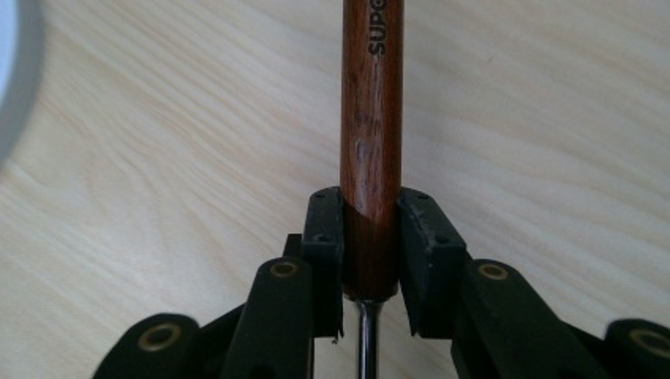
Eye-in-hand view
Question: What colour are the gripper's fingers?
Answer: Black

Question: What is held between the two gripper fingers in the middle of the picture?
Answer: A handle with a metal shaft

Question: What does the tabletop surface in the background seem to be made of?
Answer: Light wood or wood-effect laminate

Question: Quick one: depth of the brown wooden handle at (372, 135) in inches? No need to be exact.
Answer: 3 inches

